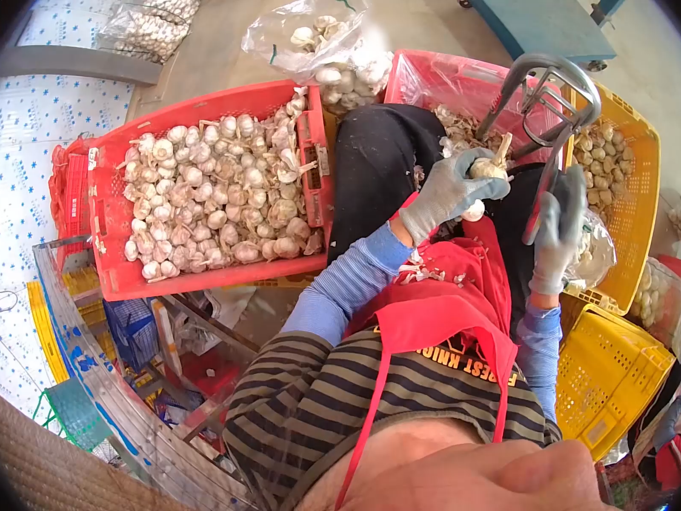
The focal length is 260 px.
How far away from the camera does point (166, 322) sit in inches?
30.98

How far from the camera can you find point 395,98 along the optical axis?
1.752 feet

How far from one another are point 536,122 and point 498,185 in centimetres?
38.4

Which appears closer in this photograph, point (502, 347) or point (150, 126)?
point (502, 347)

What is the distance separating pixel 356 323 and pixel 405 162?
11.18 inches

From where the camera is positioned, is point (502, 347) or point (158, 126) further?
point (158, 126)

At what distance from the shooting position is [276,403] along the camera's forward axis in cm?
19.2

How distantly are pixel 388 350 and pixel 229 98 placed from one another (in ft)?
2.025

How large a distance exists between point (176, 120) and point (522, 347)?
0.862m

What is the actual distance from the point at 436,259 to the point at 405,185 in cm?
14.5

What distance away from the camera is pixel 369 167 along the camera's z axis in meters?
0.393

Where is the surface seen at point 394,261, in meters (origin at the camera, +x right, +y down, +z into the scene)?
(0.074, 0.009, 0.357)

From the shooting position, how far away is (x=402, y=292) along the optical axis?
1.411 ft

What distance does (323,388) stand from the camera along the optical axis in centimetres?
20.5

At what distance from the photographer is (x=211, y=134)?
0.564 meters

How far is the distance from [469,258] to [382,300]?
18.5cm

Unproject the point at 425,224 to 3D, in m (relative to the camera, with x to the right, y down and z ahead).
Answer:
(0.111, -0.040, 0.327)

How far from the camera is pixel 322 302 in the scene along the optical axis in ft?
1.208

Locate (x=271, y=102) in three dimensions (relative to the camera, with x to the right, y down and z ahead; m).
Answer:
(-0.174, -0.383, 0.562)

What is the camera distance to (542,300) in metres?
0.287
